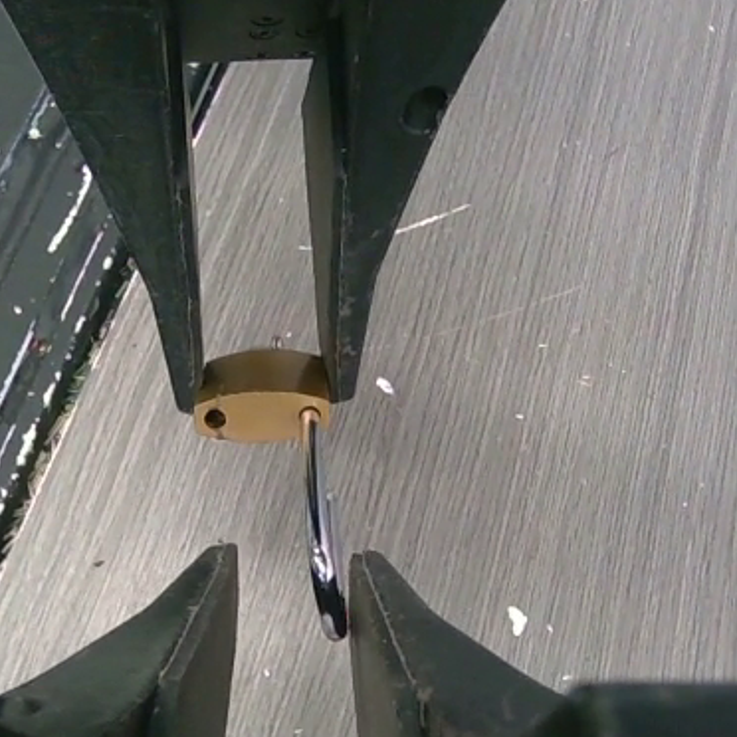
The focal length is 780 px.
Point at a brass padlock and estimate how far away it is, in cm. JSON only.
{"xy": [258, 393], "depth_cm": 17.0}
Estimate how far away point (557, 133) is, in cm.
36.2
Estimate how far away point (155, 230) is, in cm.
14.4
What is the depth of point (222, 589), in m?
0.122
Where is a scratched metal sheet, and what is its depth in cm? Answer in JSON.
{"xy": [587, 448], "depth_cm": 31.7}
